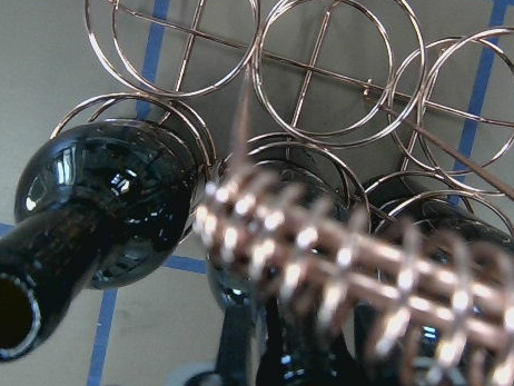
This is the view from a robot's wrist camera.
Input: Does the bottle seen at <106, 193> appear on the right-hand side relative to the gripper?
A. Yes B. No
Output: B. No
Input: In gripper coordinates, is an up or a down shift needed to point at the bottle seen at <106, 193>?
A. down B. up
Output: B. up
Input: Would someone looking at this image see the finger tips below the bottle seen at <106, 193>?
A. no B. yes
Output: B. yes
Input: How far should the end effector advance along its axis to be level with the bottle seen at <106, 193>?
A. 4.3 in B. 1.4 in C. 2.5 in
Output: B. 1.4 in
